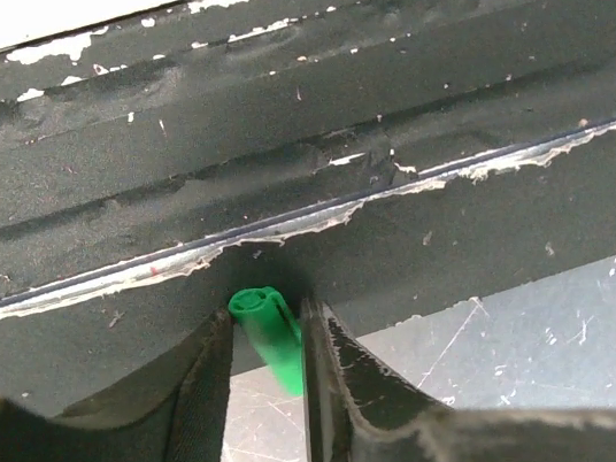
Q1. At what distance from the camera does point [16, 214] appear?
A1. 12.6 centimeters.

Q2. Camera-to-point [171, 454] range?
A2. 6.6 centimeters.

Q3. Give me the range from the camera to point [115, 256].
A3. 13.7 centimeters.

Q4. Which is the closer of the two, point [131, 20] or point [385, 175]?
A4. Point [131, 20].

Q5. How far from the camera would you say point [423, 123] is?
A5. 13.8 centimeters.

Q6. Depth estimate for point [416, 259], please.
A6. 15.7 centimeters.

